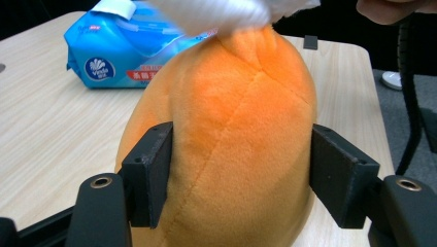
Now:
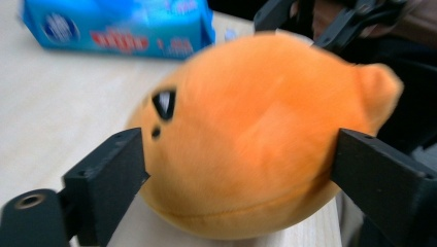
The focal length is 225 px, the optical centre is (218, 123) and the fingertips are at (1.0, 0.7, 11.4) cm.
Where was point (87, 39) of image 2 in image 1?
[124, 77]
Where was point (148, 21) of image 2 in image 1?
[178, 50]
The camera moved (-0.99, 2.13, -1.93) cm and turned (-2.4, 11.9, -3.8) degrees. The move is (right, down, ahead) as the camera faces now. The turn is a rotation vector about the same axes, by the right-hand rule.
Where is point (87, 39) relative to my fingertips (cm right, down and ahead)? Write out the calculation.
Match in image 1: (124, 77)
Lens distortion: small, but there's too little parallax to triangulate reliably
Depth ≈ 25.0 cm
Right of the camera ≈ -14.8 cm
Down from the camera ≈ -9.5 cm
Offset = (right, down, depth) - fingertips = (-14.8, -9.5, 25.0) - (1.0, 0.7, 11.4) = (-15.8, -10.2, 13.6) cm
Between the fingers? no
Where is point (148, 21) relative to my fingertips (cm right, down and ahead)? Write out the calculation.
Match in image 1: (178, 50)
Lens distortion: small
Corrected for the turn = (178, 50) rotated by (2.4, -11.9, 3.8) degrees = (132, 30)
Parallax in x = 132 - 148 = -16 px
Pixels from centre = 132 - 218 = -86 px
Depth = (focal length × move right - pixels from centre × move ahead) / parallax = (225 × (-0.99) - (-86) × (-1.93)) / (-16) = (-222.75 - 165.98) / (-16) = -388.73 / (-16) = 24.3 cm
Right of the camera ≈ -7.6 cm
Down from the camera ≈ -11.2 cm
Offset = (right, down, depth) - fingertips = (-7.6, -11.2, 24.3) - (1.0, 0.7, 11.4) = (-8.6, -11.9, 12.9) cm
Between the fingers? no
